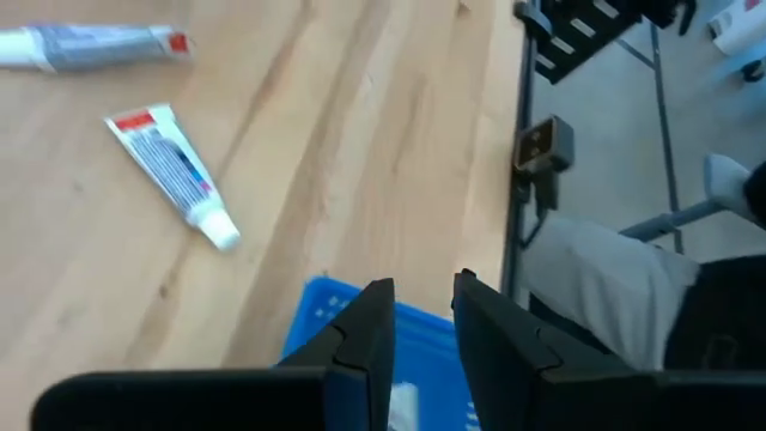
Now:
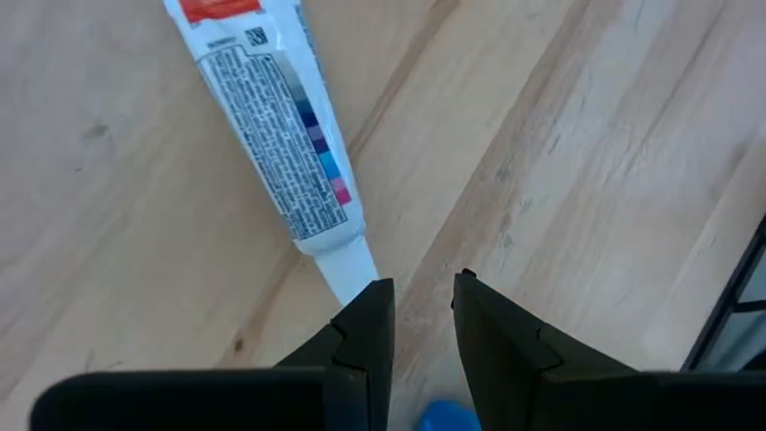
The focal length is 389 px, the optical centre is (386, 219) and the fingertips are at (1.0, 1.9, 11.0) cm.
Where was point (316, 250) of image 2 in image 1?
[197, 218]
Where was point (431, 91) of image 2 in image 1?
[255, 148]
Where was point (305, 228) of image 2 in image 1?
[189, 205]
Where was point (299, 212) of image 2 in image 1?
[184, 197]
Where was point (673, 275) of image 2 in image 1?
[460, 226]
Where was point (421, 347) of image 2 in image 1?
[285, 288]
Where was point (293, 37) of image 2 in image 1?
[173, 131]
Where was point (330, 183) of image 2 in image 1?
[199, 184]
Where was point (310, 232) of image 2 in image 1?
[191, 206]
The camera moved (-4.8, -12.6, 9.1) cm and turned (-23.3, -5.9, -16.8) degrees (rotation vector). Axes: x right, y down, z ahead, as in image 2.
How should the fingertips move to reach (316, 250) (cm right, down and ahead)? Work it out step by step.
Match in image 1: (197, 218)
Lens distortion: small
With the camera's turn undone = (197, 218) rotated by (23.3, 5.9, 16.8) degrees = (259, 1)
Shift in y = 1 - 250 = -249 px
Pixels from centre = 1 - 219 = -218 px
Depth = (focal length · move down - pixels from centre · move ahead) / shift = (389 · (-12.6) - (-218) · 9.1) / (-249) = (-4901.4 - (-1983.8)) / (-249) = -2917.6 / (-249) = 11.7 cm
Right of the camera = (x - centre x) · depth / focal length = (316 - 386) · 11.7 / 389 = -2.1 cm
Down from the camera = (y - centre y) · depth / focal length = (250 - 219) · 11.7 / 389 = 0.9 cm
From the fingertips = (right, down, depth) - fingertips = (-2.1, 0.9, 11.7) - (1.0, 1.9, 11.0) = (-3.1, -1.0, 0.7) cm
Between the fingers? maybe
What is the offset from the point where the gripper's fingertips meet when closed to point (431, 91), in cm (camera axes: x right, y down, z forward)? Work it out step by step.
Match in image 1: (255, 148)
Lens distortion: small
With the camera's turn undone = (255, 148) rotated by (23.3, 5.9, 16.8) degrees = (333, -71)
Shift in y = -71 - 91 = -162 px
Pixels from centre = -71 - 219 = -290 px
Depth = (focal length · move down - pixels from centre · move ahead) / shift = (389 · (-12.6) - (-290) · 9.1) / (-162) = (-4901.4 - (-2639)) / (-162) = -2262.4 / (-162) = 14.0 cm
Right of the camera = (x - centre x) · depth / focal length = (431 - 386) · 14.0 / 389 = 1.6 cm
Down from the camera = (y - centre y) · depth / focal length = (91 - 219) · 14.0 / 389 = -4.6 cm
From the fingertips = (right, down, depth) - fingertips = (1.6, -4.6, 14.0) - (1.0, 1.9, 11.0) = (0.6, -6.5, 3.0) cm
Between the fingers? no
